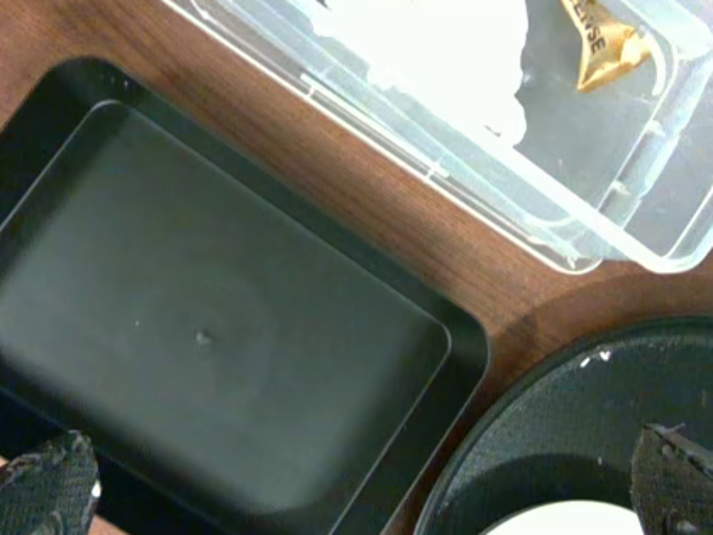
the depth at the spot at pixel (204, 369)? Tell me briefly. The spot at pixel (204, 369) has a depth from the camera of 12.3 inches.
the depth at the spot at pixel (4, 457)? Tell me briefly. The spot at pixel (4, 457) has a depth from the camera of 11.0 inches.
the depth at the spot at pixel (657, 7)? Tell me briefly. The spot at pixel (657, 7) has a depth from the camera of 13.8 inches.
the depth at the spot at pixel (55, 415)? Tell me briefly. The spot at pixel (55, 415) has a depth from the camera of 11.9 inches.
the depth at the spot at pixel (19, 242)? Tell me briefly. The spot at pixel (19, 242) has a depth from the camera of 11.9 inches.
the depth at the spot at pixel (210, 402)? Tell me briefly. The spot at pixel (210, 402) has a depth from the camera of 12.3 inches.
